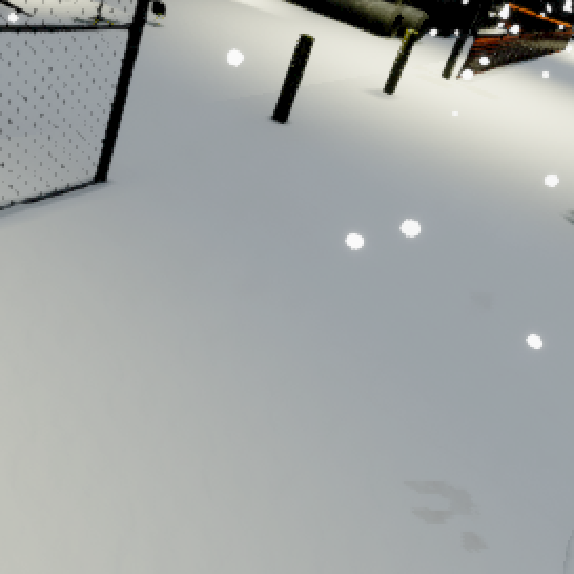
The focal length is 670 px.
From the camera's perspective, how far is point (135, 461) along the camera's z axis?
3.36m

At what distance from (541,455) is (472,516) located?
921 mm

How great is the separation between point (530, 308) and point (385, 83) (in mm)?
7082

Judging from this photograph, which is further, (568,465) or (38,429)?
(568,465)

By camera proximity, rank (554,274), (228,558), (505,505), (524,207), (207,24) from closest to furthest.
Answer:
(228,558) → (505,505) → (554,274) → (524,207) → (207,24)

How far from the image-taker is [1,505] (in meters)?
2.91

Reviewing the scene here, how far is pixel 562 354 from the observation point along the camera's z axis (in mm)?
5834

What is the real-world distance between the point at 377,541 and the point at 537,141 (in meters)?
10.6

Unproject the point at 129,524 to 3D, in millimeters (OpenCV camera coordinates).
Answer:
(-703, 994, 3065)

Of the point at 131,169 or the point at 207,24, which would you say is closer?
the point at 131,169

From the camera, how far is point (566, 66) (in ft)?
84.9

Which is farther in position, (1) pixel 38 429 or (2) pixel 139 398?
(2) pixel 139 398

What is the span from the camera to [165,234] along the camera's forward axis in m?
5.22

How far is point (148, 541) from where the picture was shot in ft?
9.98

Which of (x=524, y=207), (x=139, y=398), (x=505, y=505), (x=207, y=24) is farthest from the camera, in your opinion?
(x=207, y=24)

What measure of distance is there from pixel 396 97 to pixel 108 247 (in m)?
8.68

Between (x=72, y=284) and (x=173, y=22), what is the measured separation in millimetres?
10053

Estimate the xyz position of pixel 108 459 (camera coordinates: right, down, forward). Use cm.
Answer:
(-87, 79, 331)

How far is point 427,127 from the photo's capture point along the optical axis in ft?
36.0

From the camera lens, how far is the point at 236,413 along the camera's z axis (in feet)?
12.7

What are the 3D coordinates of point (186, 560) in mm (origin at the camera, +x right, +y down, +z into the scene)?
(-451, 1114, 3052)

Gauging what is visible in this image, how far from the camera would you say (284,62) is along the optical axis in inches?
498

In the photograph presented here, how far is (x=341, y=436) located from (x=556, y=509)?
1.23m
